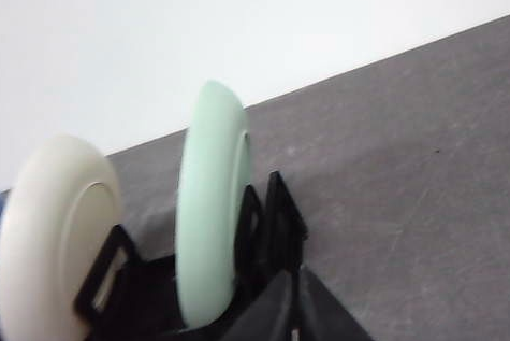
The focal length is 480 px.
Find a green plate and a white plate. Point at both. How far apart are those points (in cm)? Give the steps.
Green plate: at (209, 204), depth ≈ 30.8 cm
White plate: at (55, 247), depth ≈ 36.5 cm
Gap across the image ≈ 13.0 cm
Depth gap = 36.5 - 30.8 = 5.7 cm
Total distance = sqrt(gap across the image^2 + depth gap^2) = sqrt(13.0^2 + 5.7^2) = 14.2 cm
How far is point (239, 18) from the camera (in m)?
0.726
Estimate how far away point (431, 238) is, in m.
0.411
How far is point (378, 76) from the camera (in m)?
0.698
